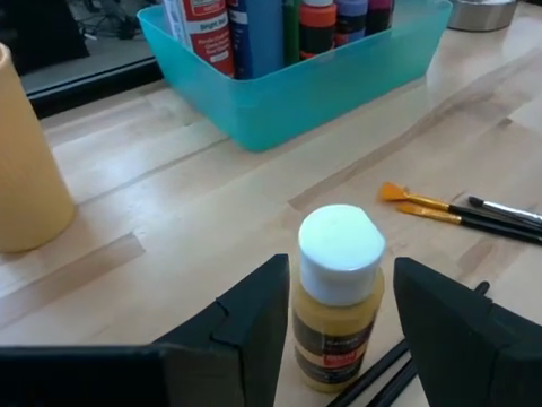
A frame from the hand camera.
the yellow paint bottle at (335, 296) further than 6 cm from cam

yes

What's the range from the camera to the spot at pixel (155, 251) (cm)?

24.8 cm

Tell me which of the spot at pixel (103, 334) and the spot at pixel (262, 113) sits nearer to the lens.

the spot at pixel (103, 334)

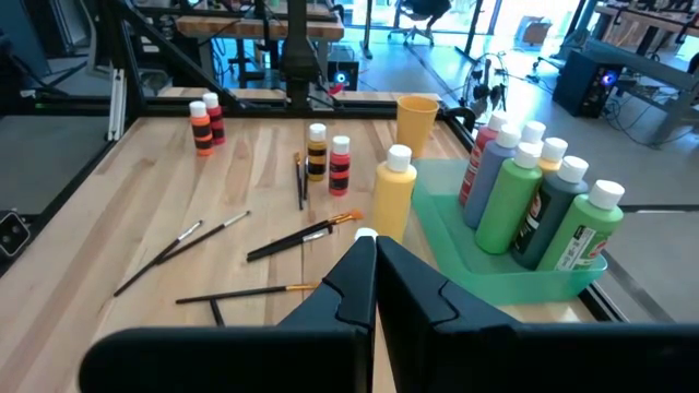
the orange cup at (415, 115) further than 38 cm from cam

yes

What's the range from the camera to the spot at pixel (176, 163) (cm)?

64.8 cm

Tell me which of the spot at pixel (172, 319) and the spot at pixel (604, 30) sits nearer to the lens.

the spot at pixel (172, 319)

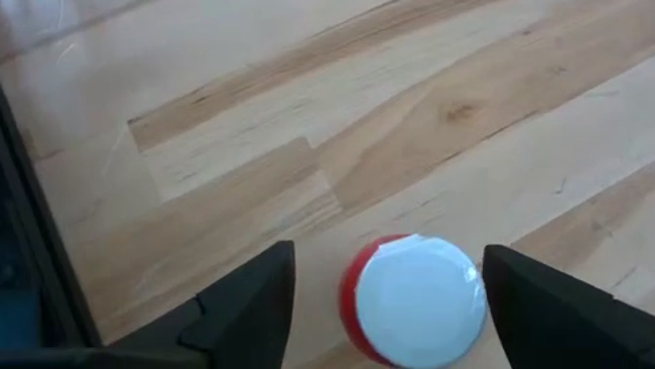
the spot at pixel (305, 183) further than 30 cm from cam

no

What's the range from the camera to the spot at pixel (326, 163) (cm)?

21.2 cm

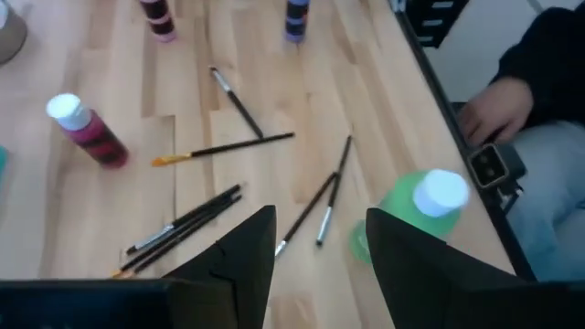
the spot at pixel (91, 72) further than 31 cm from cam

yes

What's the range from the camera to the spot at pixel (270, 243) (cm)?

9.2 cm

